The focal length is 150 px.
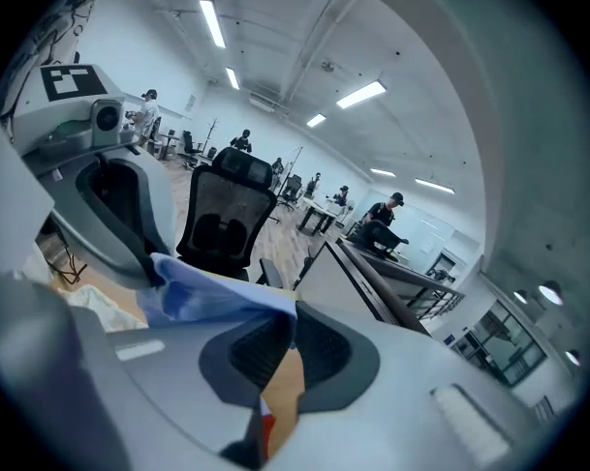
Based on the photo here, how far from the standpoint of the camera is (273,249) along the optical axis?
2.338 m

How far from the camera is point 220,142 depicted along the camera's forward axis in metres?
4.256

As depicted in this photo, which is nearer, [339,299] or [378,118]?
[339,299]

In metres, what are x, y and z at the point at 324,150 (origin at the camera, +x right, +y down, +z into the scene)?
(1.091, -3.199, 4.979)

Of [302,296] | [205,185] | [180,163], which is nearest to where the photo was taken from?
[302,296]

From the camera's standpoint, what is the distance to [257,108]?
4035 mm

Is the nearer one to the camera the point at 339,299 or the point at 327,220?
the point at 339,299

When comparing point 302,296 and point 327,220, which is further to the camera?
point 327,220

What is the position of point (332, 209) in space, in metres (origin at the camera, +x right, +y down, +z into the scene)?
(0.911, -0.630, 3.440)

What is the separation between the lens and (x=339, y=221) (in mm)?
5789

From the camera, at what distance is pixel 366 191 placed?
5.775 m

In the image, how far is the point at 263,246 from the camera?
225.9cm

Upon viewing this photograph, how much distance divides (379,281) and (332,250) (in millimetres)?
186

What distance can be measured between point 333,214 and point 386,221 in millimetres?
1496

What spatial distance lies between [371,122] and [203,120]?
5.355 m

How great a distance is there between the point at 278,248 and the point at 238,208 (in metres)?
1.616

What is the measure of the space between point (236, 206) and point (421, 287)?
1.771 m

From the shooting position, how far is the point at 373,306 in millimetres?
308

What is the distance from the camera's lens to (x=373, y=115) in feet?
9.071

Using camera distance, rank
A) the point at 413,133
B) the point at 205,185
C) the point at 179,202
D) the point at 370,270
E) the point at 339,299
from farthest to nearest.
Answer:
the point at 413,133 > the point at 179,202 > the point at 205,185 > the point at 370,270 > the point at 339,299

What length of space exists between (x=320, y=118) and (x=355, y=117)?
1.086 m

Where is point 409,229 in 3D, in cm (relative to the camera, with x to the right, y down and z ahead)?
(366.6, -16.7, 401.0)

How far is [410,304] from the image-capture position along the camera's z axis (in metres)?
1.239
